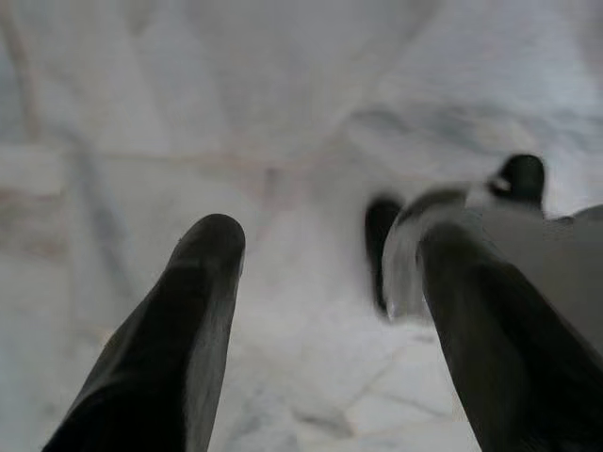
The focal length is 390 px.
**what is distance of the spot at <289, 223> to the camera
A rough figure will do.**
Approx. 62 centimetres

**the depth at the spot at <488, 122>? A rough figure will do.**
Approx. 57 centimetres

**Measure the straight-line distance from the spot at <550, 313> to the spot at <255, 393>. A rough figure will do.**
Approx. 69 centimetres

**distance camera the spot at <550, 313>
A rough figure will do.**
Approx. 6 centimetres

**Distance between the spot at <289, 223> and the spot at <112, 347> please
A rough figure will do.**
Approx. 56 centimetres

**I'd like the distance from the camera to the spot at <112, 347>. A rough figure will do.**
Approx. 6 centimetres

